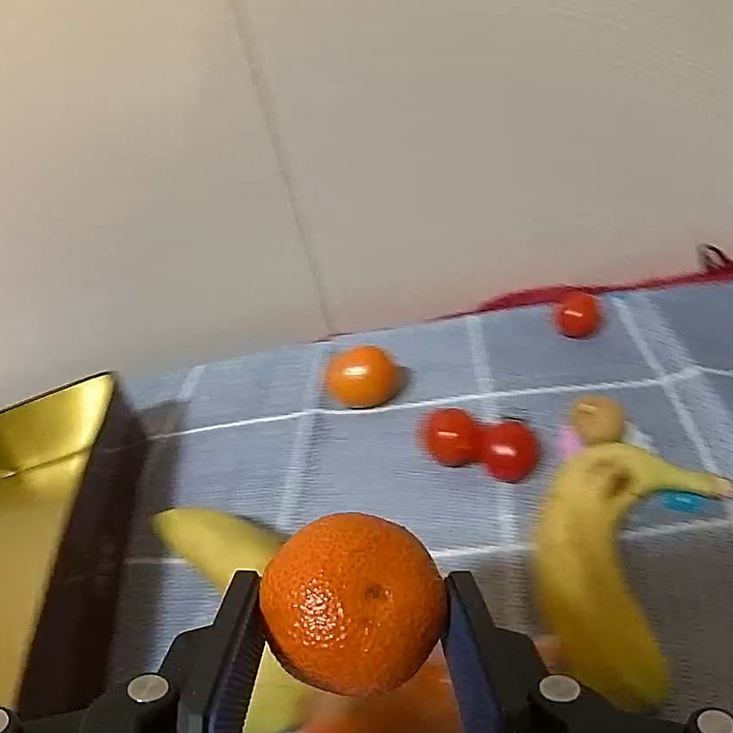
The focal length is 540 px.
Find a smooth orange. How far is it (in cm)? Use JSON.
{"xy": [351, 593], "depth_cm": 10.0}
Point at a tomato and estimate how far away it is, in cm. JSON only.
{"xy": [449, 434], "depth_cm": 25.4}
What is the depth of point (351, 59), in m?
0.29
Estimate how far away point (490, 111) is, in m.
0.30
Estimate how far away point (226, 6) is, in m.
0.27
